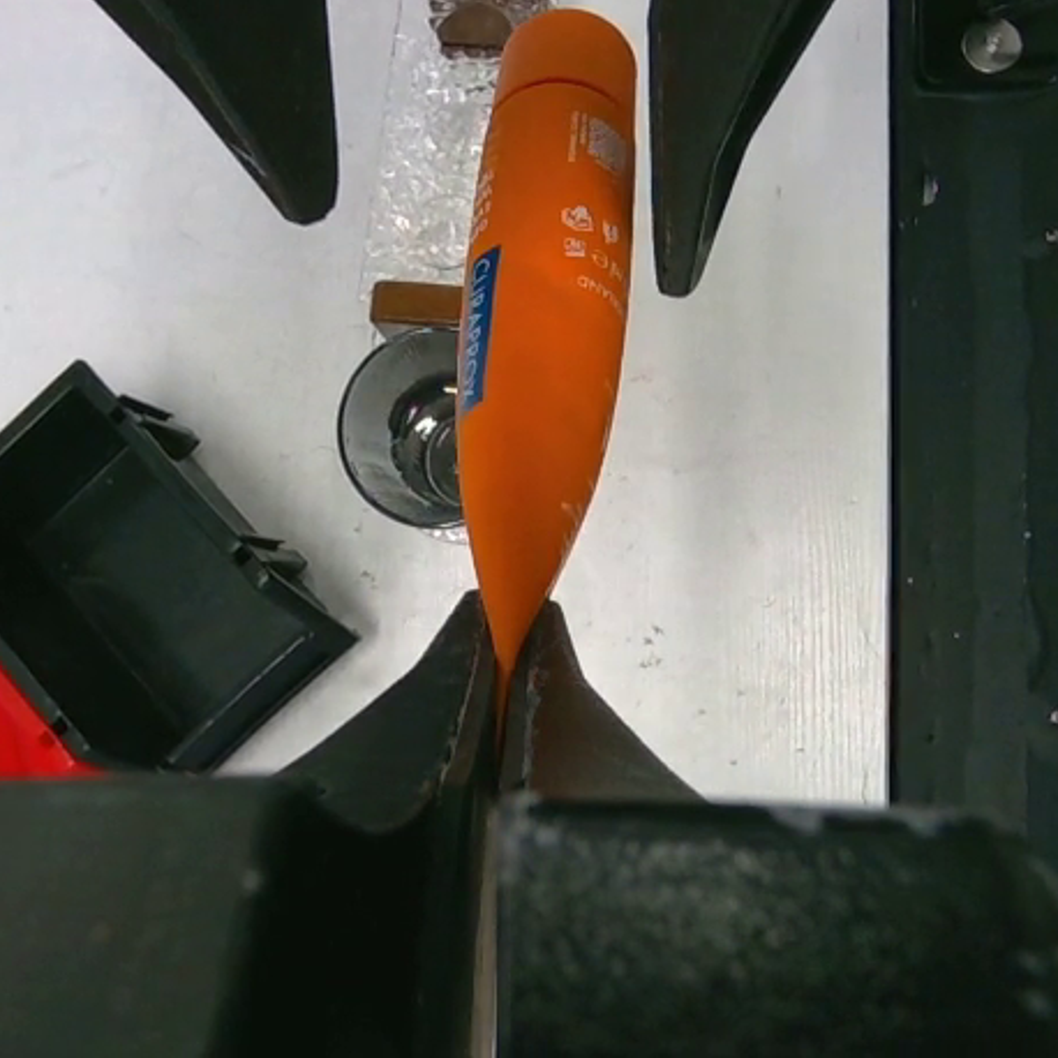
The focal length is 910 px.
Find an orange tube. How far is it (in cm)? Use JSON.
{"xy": [555, 190], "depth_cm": 15.5}
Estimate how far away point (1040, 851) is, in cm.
44.0
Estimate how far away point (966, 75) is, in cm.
47.0
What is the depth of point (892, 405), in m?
0.464
